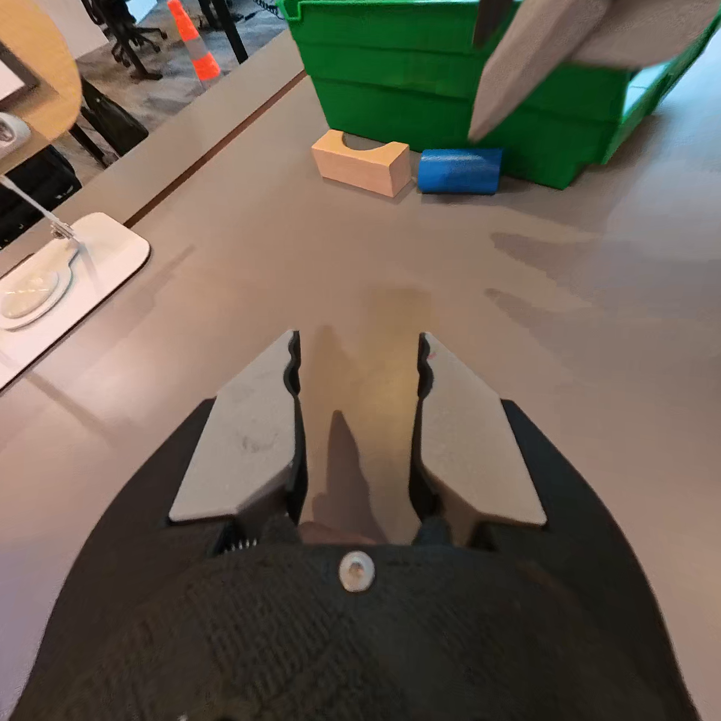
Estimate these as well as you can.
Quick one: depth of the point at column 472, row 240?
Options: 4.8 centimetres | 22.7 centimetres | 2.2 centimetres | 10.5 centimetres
22.7 centimetres
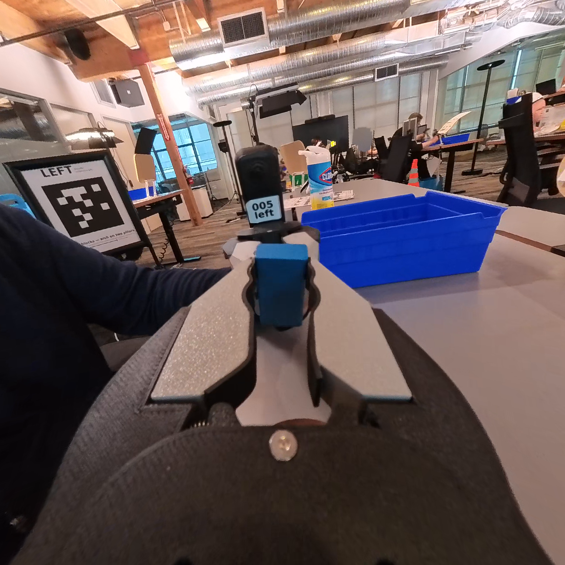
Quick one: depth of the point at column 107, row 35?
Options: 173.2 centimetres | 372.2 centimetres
372.2 centimetres
